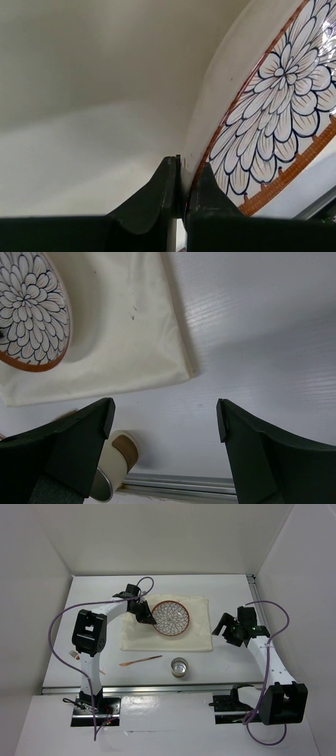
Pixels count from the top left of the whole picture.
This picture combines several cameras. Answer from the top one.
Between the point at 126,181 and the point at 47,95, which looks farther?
the point at 126,181

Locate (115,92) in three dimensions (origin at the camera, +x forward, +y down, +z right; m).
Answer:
(0.152, -0.017, -0.026)

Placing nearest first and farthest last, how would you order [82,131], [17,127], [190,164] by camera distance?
[190,164] → [17,127] → [82,131]

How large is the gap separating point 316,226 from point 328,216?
64.1 centimetres

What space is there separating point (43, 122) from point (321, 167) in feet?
1.311

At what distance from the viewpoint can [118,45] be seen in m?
0.139

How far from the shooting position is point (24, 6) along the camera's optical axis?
0.108 m

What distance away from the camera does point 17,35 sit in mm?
113

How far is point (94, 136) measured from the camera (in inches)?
6.28

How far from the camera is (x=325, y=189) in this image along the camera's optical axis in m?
0.500

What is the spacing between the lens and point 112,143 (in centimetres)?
16.8

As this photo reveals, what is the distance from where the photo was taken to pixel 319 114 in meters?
0.212

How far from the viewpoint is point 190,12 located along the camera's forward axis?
14.7 cm

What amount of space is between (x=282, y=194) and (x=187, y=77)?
0.916 feet

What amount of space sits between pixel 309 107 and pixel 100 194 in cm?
15.6

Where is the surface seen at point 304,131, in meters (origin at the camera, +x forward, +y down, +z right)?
(0.215, 0.004, 0.102)

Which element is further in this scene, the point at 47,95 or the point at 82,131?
the point at 82,131
